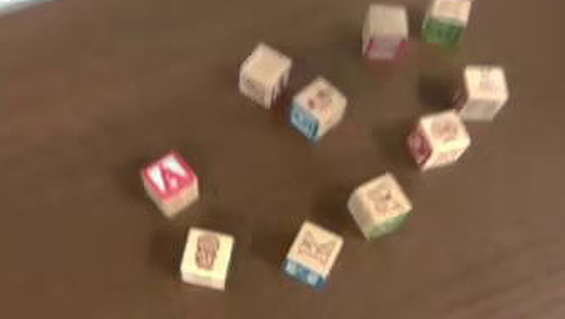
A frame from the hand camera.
Question: What distance is point 445,46 from the camera at? In millimetres, please. Answer in a sentence.
Answer: It's 519 mm away.

Question: the camera and point 463,217 less than 270 mm apart? (yes/no)
Answer: No.

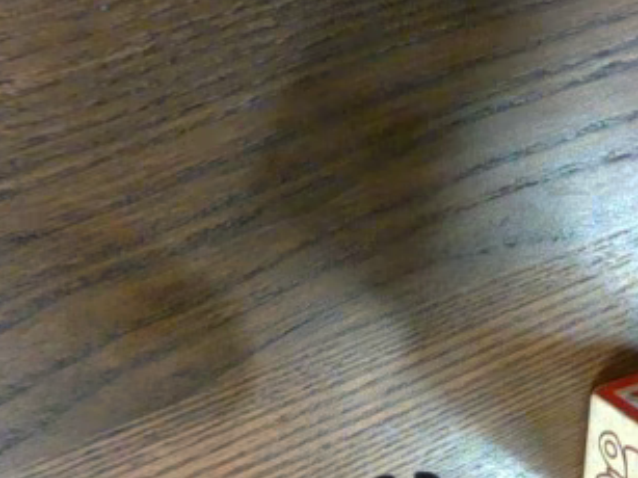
Question: What distance is point 131,125 from the camera at? In millimetres, please. Answer in a sentence.
Answer: It's 95 mm away.

Question: the camera and point 603,167 less than 60 mm apart? (yes/no)
Answer: No.

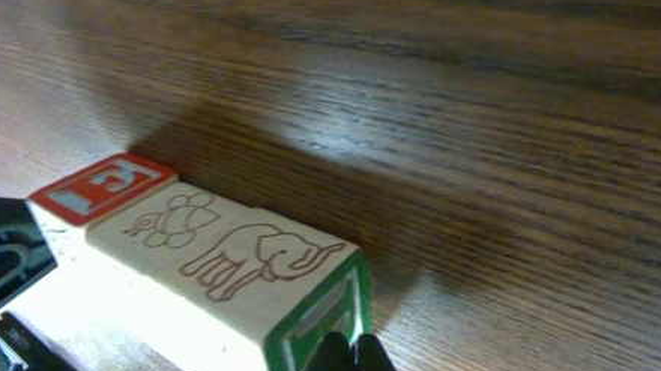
Question: What distance is point 205,53 from the camera at? In millimetres, please. Answer in a sentence.
Answer: It's 106 mm away.

Question: the camera and point 23,316 less than 1000 mm apart? (yes/no)
Answer: Yes.

